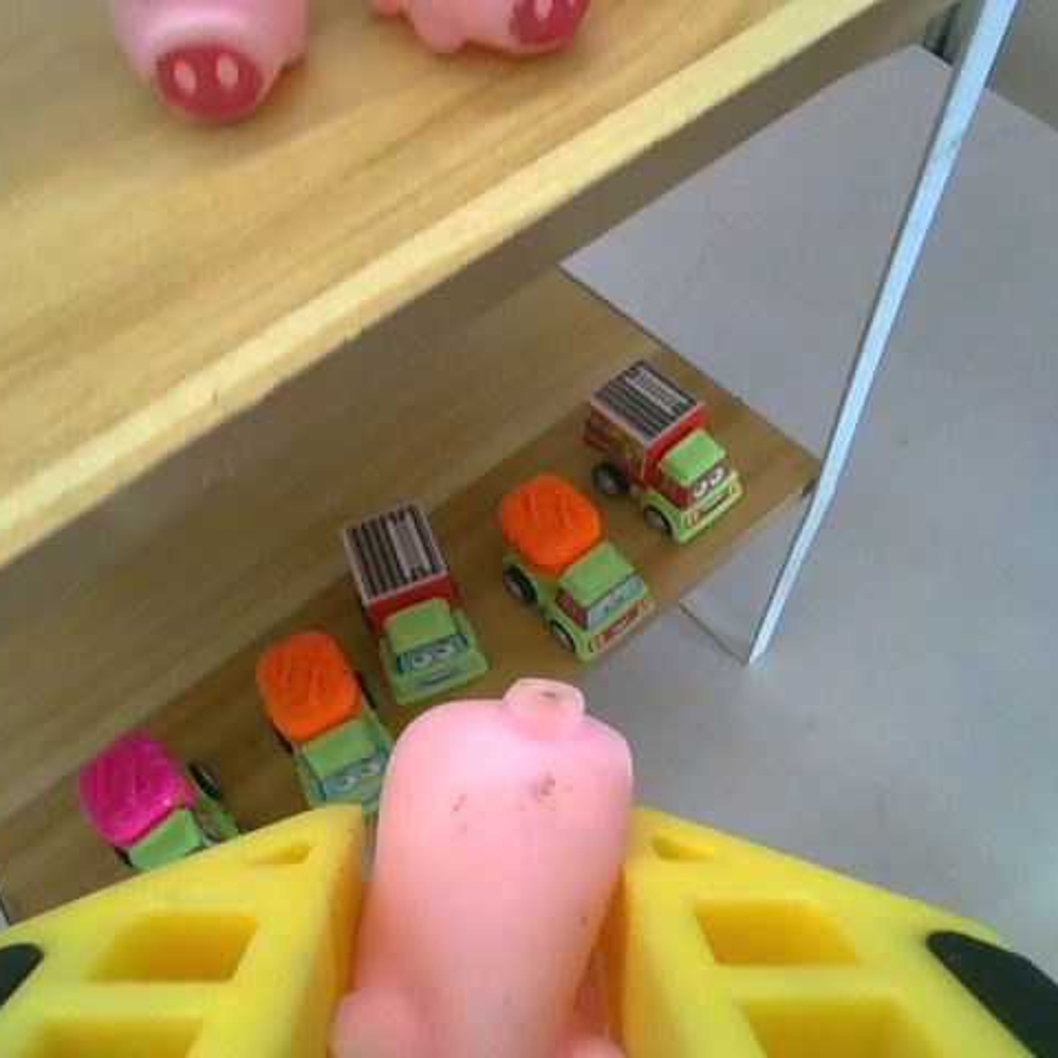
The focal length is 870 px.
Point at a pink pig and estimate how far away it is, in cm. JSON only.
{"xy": [508, 794], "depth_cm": 7.5}
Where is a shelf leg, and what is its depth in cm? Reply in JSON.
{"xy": [975, 78], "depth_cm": 17.2}
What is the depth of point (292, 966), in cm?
6.2
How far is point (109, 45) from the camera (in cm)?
16.3
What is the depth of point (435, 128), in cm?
13.6
